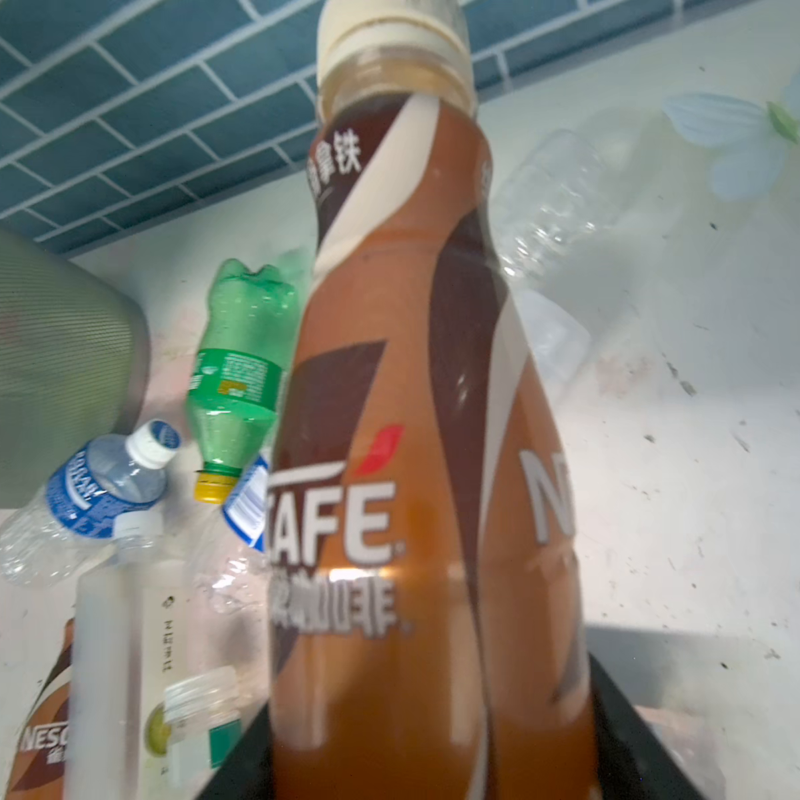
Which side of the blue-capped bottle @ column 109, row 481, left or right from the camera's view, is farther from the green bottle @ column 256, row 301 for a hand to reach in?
Left.
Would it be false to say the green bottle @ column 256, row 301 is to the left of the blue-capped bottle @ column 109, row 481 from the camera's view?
Yes.
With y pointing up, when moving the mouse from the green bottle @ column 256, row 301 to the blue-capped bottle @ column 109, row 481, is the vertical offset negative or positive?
Negative.
